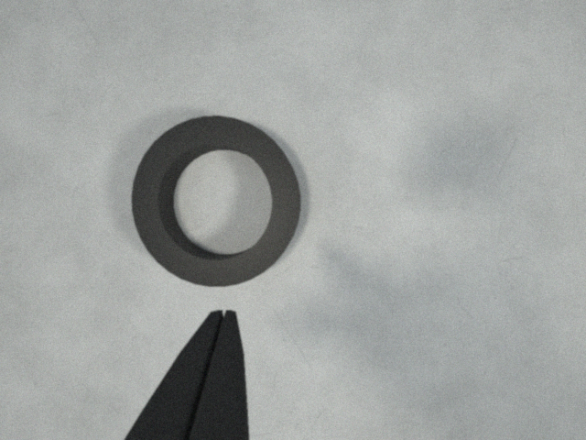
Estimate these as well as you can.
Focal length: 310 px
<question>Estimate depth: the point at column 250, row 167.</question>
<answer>22.4cm</answer>
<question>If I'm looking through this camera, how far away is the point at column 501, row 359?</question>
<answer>22.2cm</answer>
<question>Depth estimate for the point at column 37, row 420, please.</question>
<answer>24.6cm</answer>
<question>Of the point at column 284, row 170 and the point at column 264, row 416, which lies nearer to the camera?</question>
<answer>The point at column 284, row 170</answer>
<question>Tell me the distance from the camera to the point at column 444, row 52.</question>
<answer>21.2cm</answer>
